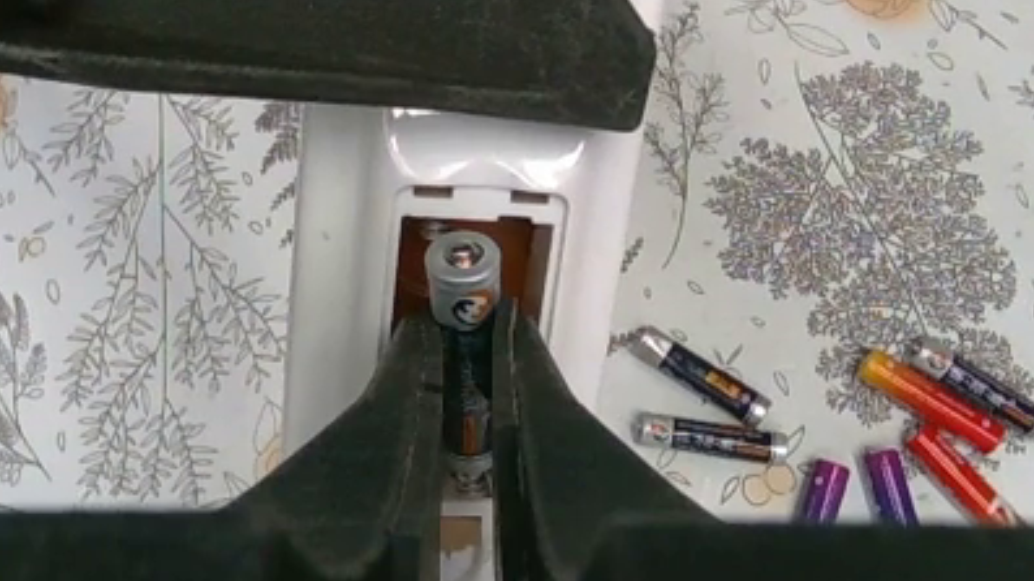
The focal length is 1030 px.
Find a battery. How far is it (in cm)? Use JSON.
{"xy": [462, 261], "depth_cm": 14.0}
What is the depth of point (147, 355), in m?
0.32
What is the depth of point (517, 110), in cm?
12.7
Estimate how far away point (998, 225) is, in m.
0.32
